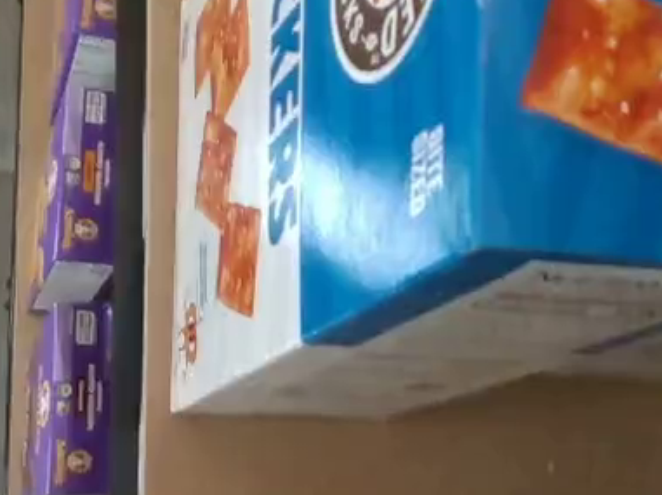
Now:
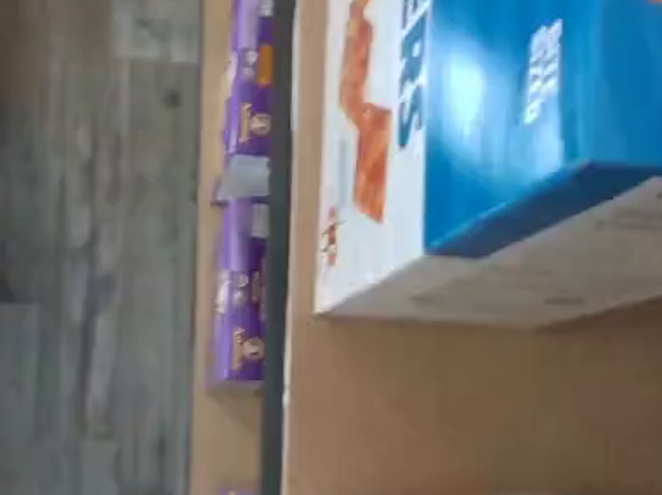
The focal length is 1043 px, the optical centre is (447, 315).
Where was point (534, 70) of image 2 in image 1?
[417, 168]
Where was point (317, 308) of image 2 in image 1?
[174, 406]
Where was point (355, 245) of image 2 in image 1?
[220, 340]
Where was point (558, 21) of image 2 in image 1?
[440, 126]
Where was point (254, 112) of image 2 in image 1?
[77, 217]
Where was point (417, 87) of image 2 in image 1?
[289, 187]
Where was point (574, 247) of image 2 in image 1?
[447, 331]
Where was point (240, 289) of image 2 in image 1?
[64, 399]
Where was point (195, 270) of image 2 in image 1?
[10, 382]
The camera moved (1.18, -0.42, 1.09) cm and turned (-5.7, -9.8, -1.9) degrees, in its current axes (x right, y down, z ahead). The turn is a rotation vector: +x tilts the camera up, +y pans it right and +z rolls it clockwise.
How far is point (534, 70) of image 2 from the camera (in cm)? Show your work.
In image 1: (417, 168)
Lens distortion: small
Corrected for the turn = (417, 168) rotated by (5.7, 9.8, 1.9) degrees = (605, 60)
Parallax in x = 605 - 534 = 71 px
Pixels from centre = 605 - 447 = 158 px
Depth = (focal length · move right - pixels from centre · move ahead) / parallax = (1043 · 1.18 - 158 · 1.09) / 71 = (1230.74 - 172.22) / 71 = 1058.52 / 71 = 14.9 cm
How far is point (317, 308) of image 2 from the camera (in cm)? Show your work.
In image 1: (174, 406)
Lens distortion: small
Corrected for the turn = (174, 406) rotated by (5.7, 9.8, 1.9) degrees = (358, 295)
Parallax in x = 358 - 317 = 41 px
Pixels from centre = 358 - 447 = -89 px
Depth = (focal length · move right - pixels from centre · move ahead) / parallax = (1043 · 1.18 - (-89) · 1.09) / 41 = (1230.74 - (-97.01)) / 41 = 1327.75 / 41 = 32.4 cm
